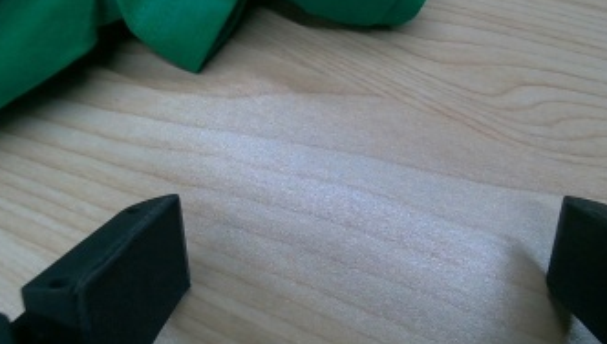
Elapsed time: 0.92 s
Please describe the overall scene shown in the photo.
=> The photo shows a light, wood-grained surface viewed from close range. A piece of green fabric lies along the upper left and top edge, and two black gripper fingers are visible at the lower left and the right.
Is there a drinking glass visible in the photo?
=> No, there is no drinking glass visible in the photo.
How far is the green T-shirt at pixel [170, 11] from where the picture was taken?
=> Approx. 11.8 centimetres
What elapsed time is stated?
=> 0.92 s
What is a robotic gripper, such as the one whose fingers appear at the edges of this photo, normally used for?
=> Grasping and holding objects.
